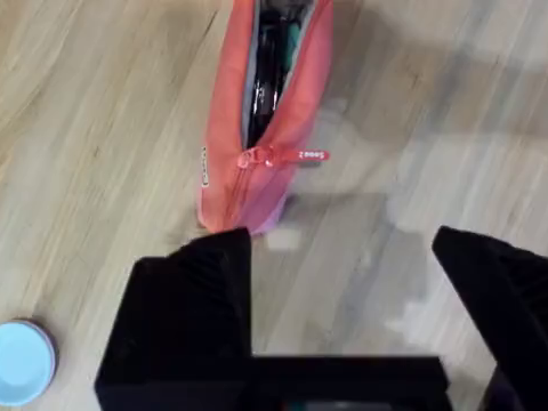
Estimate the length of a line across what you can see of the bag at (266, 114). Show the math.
Physical size: about 8.9 cm
Edges: (210, 110), (313, 119)
Apparent size = sqrt((313 - 210)^2 + (119 - 110)^2) = 103 px
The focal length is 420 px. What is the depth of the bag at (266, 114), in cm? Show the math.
Distance = focal length * physical size / apparent size = 420 * 8.9 / 103 = 36.3 cm
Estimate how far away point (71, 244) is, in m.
0.42
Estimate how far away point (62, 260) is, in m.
0.42
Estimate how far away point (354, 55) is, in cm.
40.9
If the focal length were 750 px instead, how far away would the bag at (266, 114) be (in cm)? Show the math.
Distance = focal length * physical size / apparent size = 750 * 8.9 / 103 = 64.8 cm
